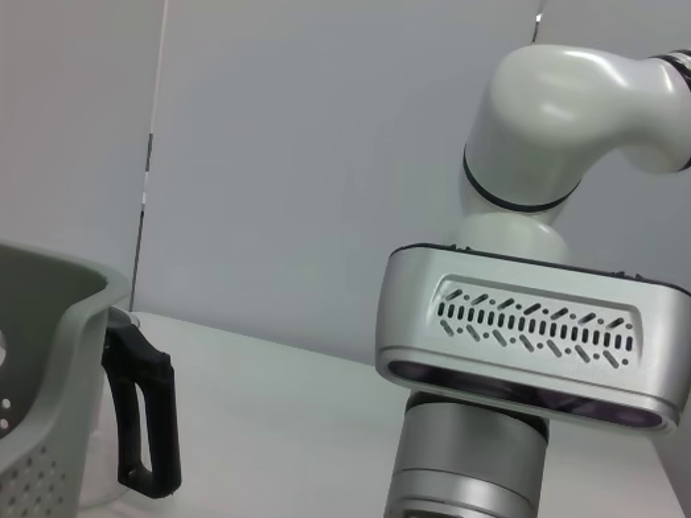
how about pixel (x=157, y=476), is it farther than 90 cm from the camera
No.

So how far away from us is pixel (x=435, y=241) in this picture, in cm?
Around 88.4 cm.

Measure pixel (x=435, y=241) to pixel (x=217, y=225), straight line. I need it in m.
Around 0.247 m.

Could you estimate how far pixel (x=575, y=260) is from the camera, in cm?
Around 86.5 cm.

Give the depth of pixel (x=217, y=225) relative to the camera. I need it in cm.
Around 91.5 cm.

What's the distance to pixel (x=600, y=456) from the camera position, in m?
Around 0.775 m.

